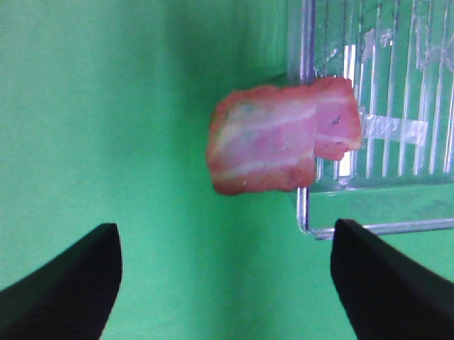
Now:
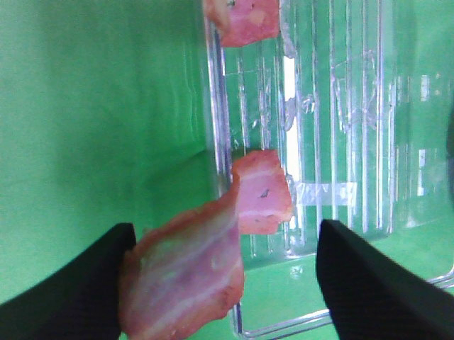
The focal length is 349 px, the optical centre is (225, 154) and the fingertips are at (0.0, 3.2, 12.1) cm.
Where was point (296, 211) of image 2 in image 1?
[365, 142]
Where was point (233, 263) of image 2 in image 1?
[305, 151]
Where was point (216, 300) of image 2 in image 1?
[283, 173]
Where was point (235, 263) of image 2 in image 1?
[307, 152]
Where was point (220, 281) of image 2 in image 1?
[289, 159]
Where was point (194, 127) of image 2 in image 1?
[277, 50]
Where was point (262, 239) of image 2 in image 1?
[328, 165]
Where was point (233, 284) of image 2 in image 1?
[301, 169]
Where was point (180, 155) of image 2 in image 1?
[262, 76]
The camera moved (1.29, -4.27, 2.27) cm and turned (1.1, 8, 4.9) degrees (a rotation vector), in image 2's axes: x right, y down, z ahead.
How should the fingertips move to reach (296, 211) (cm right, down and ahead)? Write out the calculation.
In image 1: (365, 142)
Lens distortion: small
With the camera's turn undone = (365, 142) rotated by (-1.1, -8, -4.9) degrees = (310, 140)
Parallax in y = 140 − 211 = -71 px
Pixels from centre = 140 − 154 = -14 px
Depth = (focal length × move down − pixels from centre × move ahead) ÷ parallax = (349 × (-4.27) − (-14) × 2.27) ÷ (-71) = (-1490.23 − (-31.78)) ÷ (-71) = -1458.45 ÷ (-71) = 20.5 cm
Right of the camera = (x − centre x) × depth ÷ focal length = (296 − 225) × 20.5 ÷ 349 = 4.2 cm
Down from the camera = (y − centre y) × depth ÷ focal length = (211 − 154) × 20.5 ÷ 349 = 3.3 cm
From the fingertips = (right, down, depth) − fingertips = (4.2, 3.3, 20.5) − (0.0, 3.2, 12.1) = (4.2, 0.1, 8.4) cm
Would the fingertips close on that exact spot? no
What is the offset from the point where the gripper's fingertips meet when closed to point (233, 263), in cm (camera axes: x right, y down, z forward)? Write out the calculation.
In image 1: (305, 151)
Lens distortion: small
With the camera's turn undone = (305, 151) rotated by (-1.1, -8, -4.9) degrees = (255, 153)
Parallax in y = 153 − 263 = -110 px
Pixels from centre = 153 − 154 = -1 px
Depth = (focal length × move down − pixels from centre × move ahead) ÷ parallax = (349 × (-4.27) − (-1) × 2.27) ÷ (-110) = (-1490.23 − (-2.27)) ÷ (-110) = -1487.96 ÷ (-110) = 13.5 cm
Right of the camera = (x − centre x) × depth ÷ focal length = (233 − 225) × 13.5 ÷ 349 = 0.3 cm
Down from the camera = (y − centre y) × depth ÷ focal length = (263 − 154) × 13.5 ÷ 349 = 4.2 cm
From the fingertips = (right, down, depth) − fingertips = (0.3, 4.2, 13.5) − (0.0, 3.2, 12.1) = (0.3, 1.0, 1.4) cm
Would the fingertips close on that exact spot? maybe
